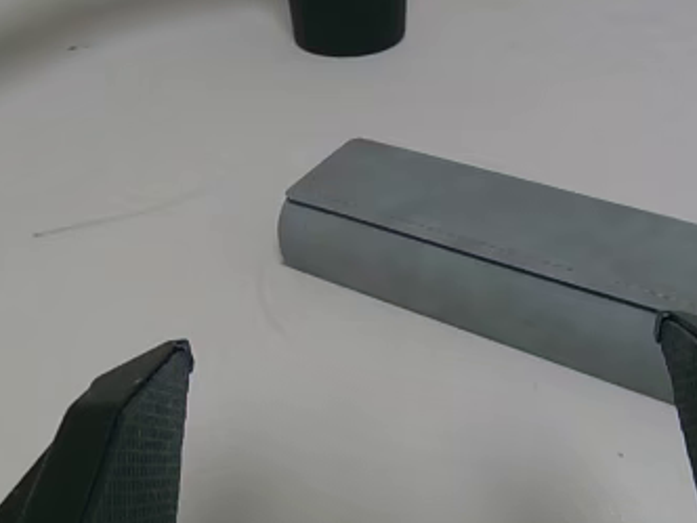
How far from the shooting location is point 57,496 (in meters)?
0.088

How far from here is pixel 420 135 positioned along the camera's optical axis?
1.208 feet

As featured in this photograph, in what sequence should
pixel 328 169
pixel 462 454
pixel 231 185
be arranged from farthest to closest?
pixel 231 185
pixel 328 169
pixel 462 454

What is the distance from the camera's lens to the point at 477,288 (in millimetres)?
254

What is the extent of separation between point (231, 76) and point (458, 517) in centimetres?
27.5

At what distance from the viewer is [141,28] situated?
0.470 meters

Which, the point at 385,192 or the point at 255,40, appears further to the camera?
the point at 255,40

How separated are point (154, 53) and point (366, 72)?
11.5 cm

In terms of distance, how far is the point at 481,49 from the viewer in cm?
43.9

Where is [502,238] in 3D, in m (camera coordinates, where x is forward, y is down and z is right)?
(0.251, -0.007, 0.047)

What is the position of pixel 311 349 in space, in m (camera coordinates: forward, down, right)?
(0.264, 0.028, -0.012)

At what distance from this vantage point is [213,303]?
28.3 cm

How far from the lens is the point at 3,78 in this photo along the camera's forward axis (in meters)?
0.422

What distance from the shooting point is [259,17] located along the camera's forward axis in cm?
47.8

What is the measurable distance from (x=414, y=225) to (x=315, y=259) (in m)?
0.039

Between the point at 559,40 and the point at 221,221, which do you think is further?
the point at 559,40

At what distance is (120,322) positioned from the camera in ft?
0.903

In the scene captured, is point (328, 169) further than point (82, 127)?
No

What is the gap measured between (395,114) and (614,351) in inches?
7.21

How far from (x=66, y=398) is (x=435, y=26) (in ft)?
0.999

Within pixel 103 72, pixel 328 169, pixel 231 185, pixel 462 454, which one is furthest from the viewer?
pixel 103 72

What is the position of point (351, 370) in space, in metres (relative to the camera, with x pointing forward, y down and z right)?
(0.256, 0.034, 0.001)

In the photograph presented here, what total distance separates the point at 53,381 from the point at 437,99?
0.738 feet
